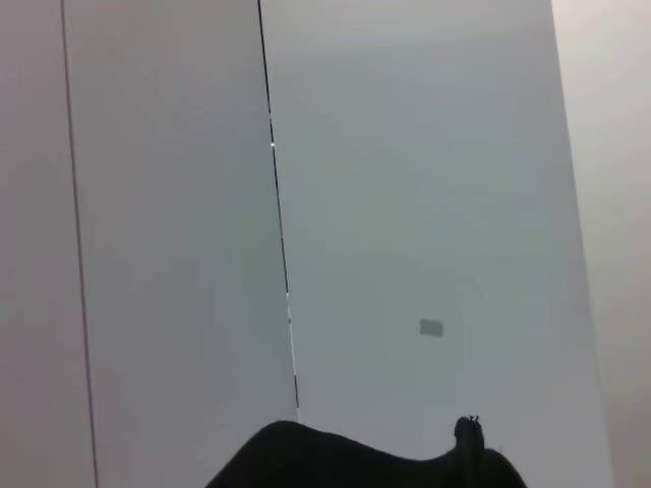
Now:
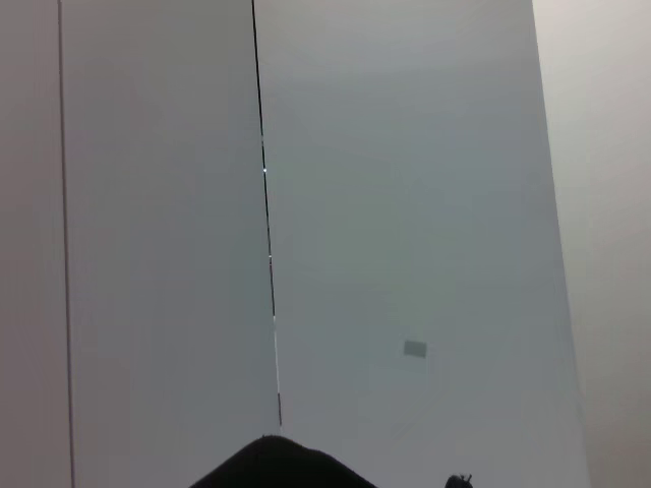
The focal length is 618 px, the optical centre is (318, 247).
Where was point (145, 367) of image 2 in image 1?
[163, 356]
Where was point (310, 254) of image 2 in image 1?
[322, 235]
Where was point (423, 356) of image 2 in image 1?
[440, 334]
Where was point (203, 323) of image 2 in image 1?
[218, 309]
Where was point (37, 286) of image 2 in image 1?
[51, 279]
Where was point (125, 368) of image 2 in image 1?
[142, 358]
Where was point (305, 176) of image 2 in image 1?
[315, 155]
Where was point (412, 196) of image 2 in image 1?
[425, 173]
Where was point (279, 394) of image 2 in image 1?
[294, 376]
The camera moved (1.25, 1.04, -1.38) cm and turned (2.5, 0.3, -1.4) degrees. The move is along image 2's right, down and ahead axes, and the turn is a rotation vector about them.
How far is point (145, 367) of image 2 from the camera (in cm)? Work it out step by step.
Same point in image 1: (163, 356)
Lens distortion: small
Corrected for the turn = (163, 356) rotated by (-2.5, -0.3, 1.4) degrees = (155, 380)
Parallax in y = 380 − 367 = 13 px
Pixels from centre = 380 − 247 = 133 px
Depth = (focal length × move down − pixels from centre × move ahead) / parallax = (618 × 1.04 − 133 × (-1.38)) / 13 = (642.72 − (-183.54)) / 13 = 826.26 / 13 = 63.6 cm
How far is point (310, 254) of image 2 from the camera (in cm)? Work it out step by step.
Same point in image 1: (322, 235)
Lens distortion: small
Corrected for the turn = (322, 235) rotated by (-2.5, -0.3, 1.4) degrees = (319, 262)
Parallax in x = 319 − 310 = 9 px, too small to triangulate
Depth ≈ 92.7 cm
